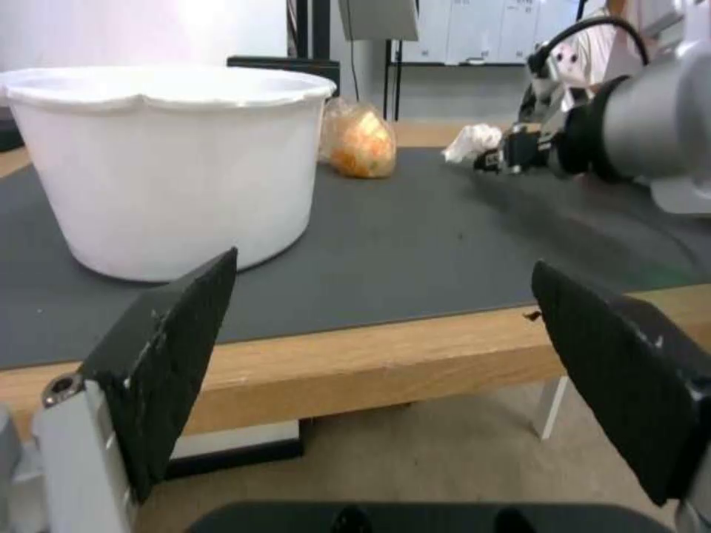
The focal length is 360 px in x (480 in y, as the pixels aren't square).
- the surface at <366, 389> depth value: 192 mm
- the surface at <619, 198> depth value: 424 mm
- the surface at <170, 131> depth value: 195 mm
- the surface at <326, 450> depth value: 1134 mm
